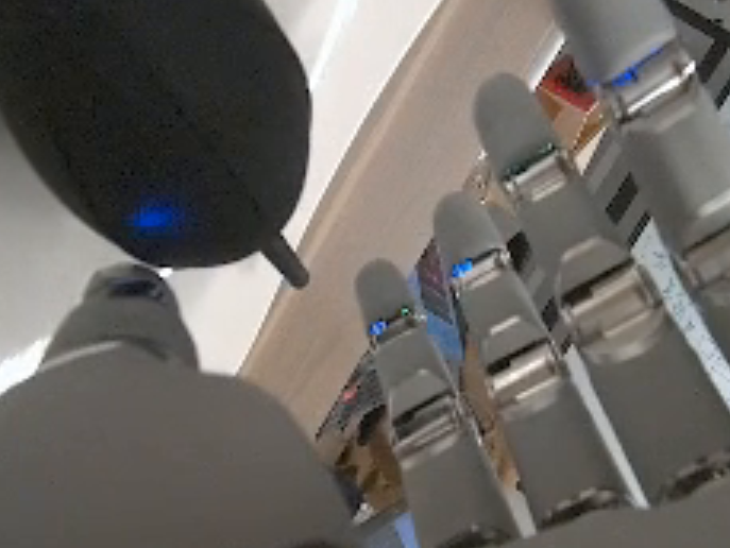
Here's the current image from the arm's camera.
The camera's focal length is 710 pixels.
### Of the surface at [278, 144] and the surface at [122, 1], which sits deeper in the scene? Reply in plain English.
The surface at [278, 144] is more distant.

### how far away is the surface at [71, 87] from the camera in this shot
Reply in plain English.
About 111 mm.

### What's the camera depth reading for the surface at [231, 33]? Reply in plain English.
Close to 118 mm.

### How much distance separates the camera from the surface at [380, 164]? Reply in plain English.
338 mm from the camera.

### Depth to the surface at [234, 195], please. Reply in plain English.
The camera is 125 mm from the surface at [234, 195].

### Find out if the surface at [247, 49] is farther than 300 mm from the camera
Nope

